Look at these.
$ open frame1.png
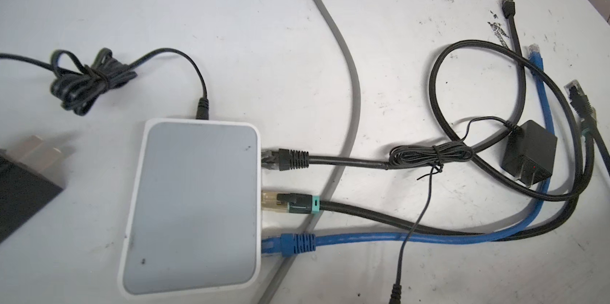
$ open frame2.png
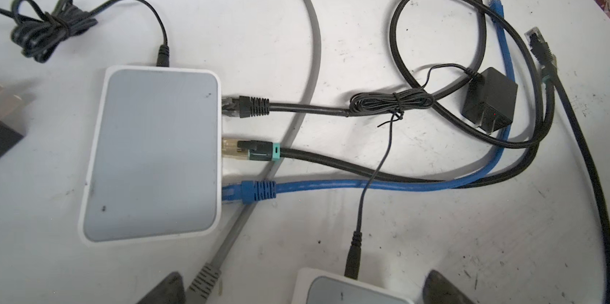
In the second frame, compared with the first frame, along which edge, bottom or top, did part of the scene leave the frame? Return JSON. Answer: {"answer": "top"}
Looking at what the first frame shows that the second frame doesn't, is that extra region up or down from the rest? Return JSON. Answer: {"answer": "up"}
